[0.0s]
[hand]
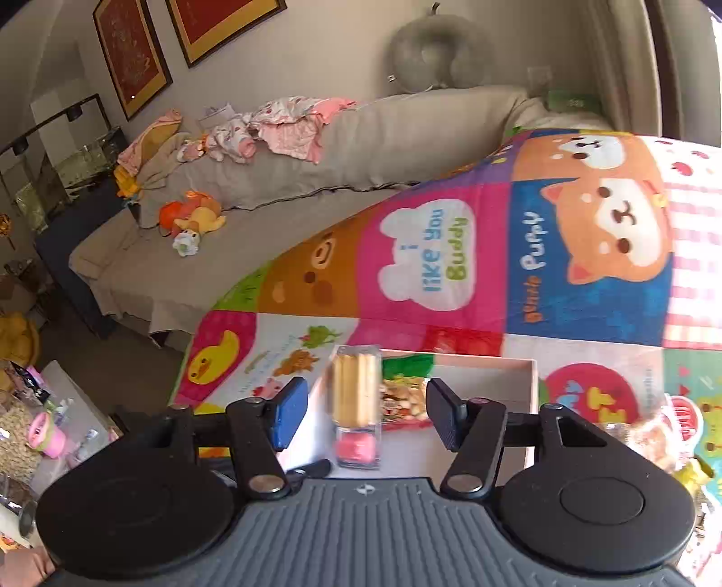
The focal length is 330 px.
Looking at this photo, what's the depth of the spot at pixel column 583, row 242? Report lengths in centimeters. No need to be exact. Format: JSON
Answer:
{"result_cm": 30}
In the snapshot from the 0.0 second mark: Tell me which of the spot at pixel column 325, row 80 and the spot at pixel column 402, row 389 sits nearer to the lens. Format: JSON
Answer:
{"result": "spot at pixel column 402, row 389"}
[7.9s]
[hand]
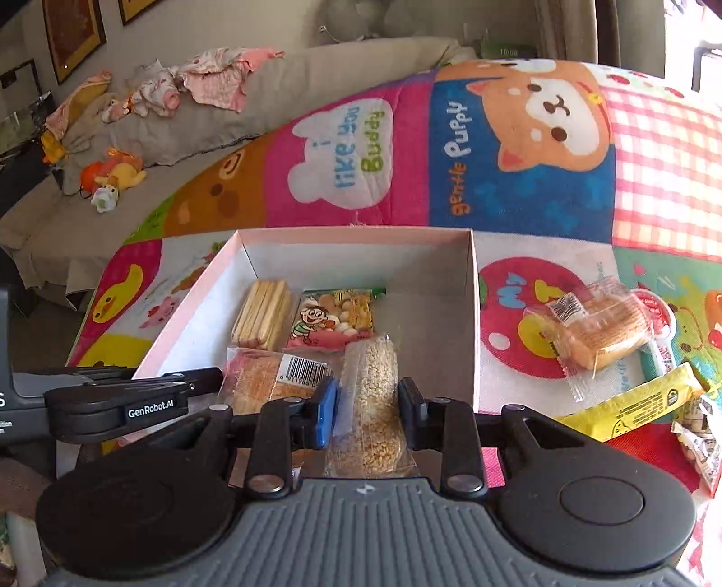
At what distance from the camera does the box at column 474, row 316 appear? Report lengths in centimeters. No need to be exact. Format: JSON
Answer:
{"result_cm": 17}
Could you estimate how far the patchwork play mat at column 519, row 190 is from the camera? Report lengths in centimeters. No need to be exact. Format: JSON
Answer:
{"result_cm": 30}
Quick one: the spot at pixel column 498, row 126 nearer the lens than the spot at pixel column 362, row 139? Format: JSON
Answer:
{"result": true}
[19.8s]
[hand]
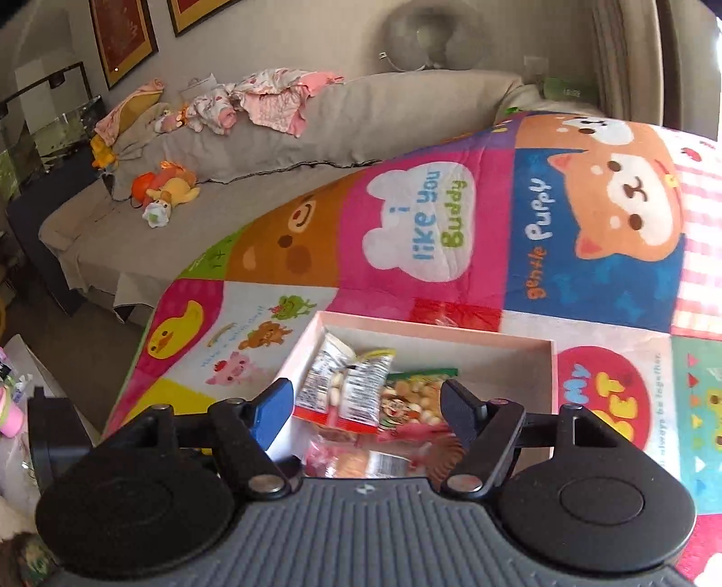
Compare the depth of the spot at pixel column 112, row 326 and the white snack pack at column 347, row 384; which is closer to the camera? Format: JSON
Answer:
{"result": "white snack pack at column 347, row 384"}
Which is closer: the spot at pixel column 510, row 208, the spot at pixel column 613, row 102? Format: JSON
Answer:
{"result": "spot at pixel column 510, row 208"}
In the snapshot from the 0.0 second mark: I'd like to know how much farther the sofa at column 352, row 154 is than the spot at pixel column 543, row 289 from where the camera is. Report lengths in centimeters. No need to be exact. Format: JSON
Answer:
{"result_cm": 70}
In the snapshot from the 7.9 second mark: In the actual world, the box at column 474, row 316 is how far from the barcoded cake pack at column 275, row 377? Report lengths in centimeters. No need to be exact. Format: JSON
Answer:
{"result_cm": 12}
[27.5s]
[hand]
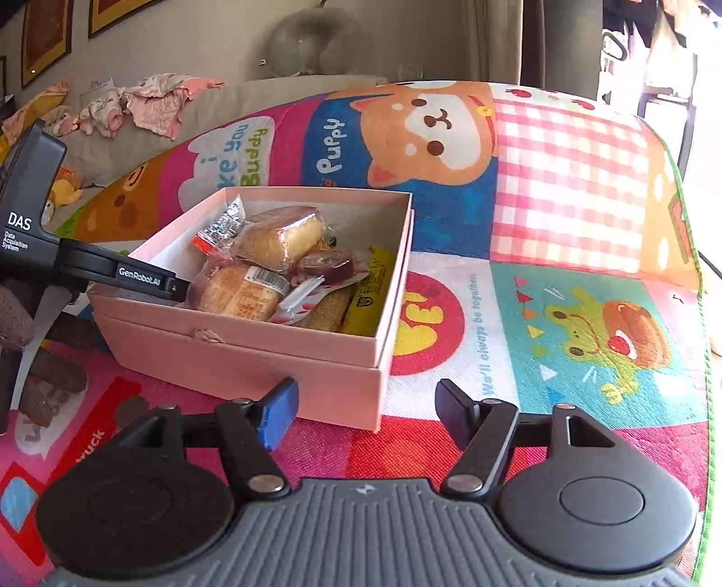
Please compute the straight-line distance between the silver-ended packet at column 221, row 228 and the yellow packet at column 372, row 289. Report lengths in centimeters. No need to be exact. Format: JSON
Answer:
{"result_cm": 14}
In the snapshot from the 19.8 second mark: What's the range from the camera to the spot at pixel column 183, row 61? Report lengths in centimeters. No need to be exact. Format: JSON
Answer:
{"result_cm": 118}
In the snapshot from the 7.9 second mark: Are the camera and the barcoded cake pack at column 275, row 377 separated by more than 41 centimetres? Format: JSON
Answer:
{"result": false}
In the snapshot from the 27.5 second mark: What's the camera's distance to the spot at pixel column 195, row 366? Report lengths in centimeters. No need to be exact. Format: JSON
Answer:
{"result_cm": 17}
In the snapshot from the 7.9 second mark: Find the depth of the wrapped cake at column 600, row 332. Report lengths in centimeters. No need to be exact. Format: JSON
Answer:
{"result_cm": 18}
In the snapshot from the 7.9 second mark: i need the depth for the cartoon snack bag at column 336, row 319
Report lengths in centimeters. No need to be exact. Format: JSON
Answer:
{"result_cm": 25}
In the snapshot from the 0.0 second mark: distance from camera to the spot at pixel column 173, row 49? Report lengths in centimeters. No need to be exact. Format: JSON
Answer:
{"result_cm": 122}
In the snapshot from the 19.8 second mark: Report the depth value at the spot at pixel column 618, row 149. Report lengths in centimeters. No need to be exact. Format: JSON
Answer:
{"result_cm": 27}
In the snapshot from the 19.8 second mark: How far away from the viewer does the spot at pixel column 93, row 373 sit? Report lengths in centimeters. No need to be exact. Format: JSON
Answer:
{"result_cm": 114}
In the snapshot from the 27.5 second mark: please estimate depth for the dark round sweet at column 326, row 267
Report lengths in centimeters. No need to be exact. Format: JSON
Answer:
{"result_cm": 24}
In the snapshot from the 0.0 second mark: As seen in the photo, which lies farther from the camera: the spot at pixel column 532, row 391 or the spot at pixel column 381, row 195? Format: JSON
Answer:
{"result": "spot at pixel column 381, row 195"}
